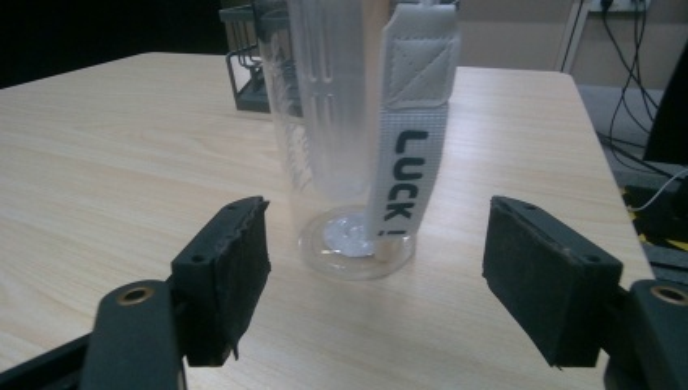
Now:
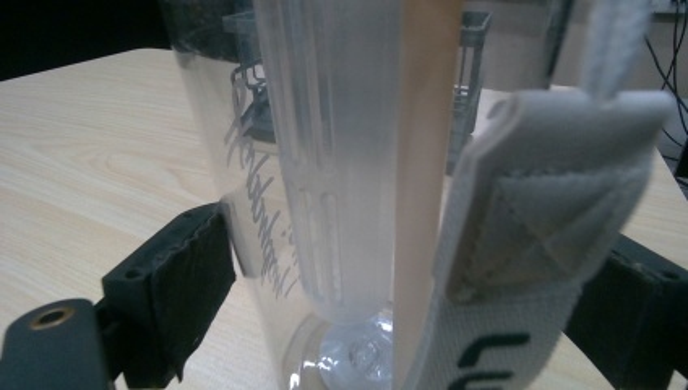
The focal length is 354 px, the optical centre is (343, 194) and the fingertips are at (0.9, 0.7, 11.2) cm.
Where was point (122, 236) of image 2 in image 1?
[167, 180]
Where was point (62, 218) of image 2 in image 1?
[115, 172]
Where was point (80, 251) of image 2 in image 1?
[137, 190]
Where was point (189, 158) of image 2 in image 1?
[208, 130]
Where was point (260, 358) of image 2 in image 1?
[286, 238]
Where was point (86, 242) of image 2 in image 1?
[140, 185]
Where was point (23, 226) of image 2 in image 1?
[87, 178]
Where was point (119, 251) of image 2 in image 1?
[166, 188]
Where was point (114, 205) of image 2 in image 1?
[155, 162]
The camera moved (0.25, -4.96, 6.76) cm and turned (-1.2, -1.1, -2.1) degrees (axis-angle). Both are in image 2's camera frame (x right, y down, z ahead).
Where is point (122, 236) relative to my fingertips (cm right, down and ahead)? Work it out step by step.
In image 1: (167, 180)
Lens distortion: small
Without the rotation = (167, 180) rotated by (1.2, 1.1, 2.1) degrees = (176, 166)
Shift in y = 166 - 236 = -70 px
Pixels from centre = 166 - 194 = -28 px
Depth = (focal length · move down - pixels from centre · move ahead) / shift = (354 · (-4.96) - (-28) · 6.76) / (-70) = (-1755.84 - (-189.28)) / (-70) = -1566.56 / (-70) = 22.4 cm
Right of the camera = (x - centre x) · depth / focal length = (122 - 343) · 22.4 / 354 = -14.0 cm
Down from the camera = (y - centre y) · depth / focal length = (236 - 194) · 22.4 / 354 = 2.7 cm
From the fingertips = (right, down, depth) - fingertips = (-14.0, 2.7, 22.4) - (0.9, 0.7, 11.2) = (-14.9, 2.0, 11.2) cm
Between the fingers? no
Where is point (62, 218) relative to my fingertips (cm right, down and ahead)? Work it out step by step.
In image 1: (115, 172)
Lens distortion: small
Without the rotation = (115, 172) rotated by (1.2, 1.1, 2.1) degrees = (125, 157)
Shift in x = 125 - 62 = 63 px
Pixels from centre = 125 - 343 = -218 px
Depth = (focal length · move right - pixels from centre · move ahead) / shift = (354 · 0.25 - (-218) · 6.76) / 63 = (88.5 - (-1473.68)) / 63 = 1562.18 / 63 = 24.8 cm
Right of the camera ≈ -19.9 cm
Down from the camera ≈ 1.7 cm
From the fingertips = (right, down, depth) - fingertips = (-19.9, 1.7, 24.8) - (0.9, 0.7, 11.2) = (-20.8, 1.0, 13.6) cm
Between the fingers? no
